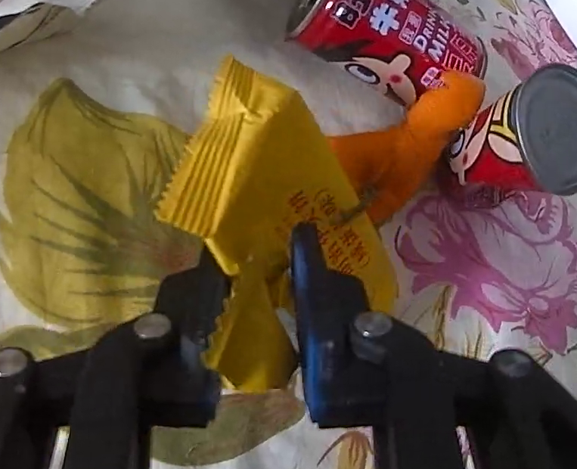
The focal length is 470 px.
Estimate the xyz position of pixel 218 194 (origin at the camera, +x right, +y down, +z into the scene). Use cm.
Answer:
(-1.6, -0.9, 10.4)

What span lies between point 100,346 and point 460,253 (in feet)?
0.614

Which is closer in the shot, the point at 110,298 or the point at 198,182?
the point at 198,182

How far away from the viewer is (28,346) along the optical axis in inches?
5.09

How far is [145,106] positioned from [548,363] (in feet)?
0.821

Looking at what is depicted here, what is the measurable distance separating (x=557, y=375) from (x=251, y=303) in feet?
0.733

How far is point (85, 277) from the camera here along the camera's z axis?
142 millimetres

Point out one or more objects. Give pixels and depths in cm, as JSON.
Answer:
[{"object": "yellow snack wrapper", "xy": [274, 190], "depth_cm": 11.6}, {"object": "orange peel", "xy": [414, 137], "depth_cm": 17.7}]

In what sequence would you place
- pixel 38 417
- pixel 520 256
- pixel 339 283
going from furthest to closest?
pixel 520 256 > pixel 339 283 > pixel 38 417

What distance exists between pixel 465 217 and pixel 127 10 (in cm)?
18.8

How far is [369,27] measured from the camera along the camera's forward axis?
171 mm

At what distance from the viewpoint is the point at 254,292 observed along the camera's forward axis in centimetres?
10.9

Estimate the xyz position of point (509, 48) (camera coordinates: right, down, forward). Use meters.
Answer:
(0.163, -0.125, 0.290)

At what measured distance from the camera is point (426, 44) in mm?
178

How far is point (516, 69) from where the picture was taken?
285mm

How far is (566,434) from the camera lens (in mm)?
62

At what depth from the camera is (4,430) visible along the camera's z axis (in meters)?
0.059

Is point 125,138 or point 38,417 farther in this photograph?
point 125,138
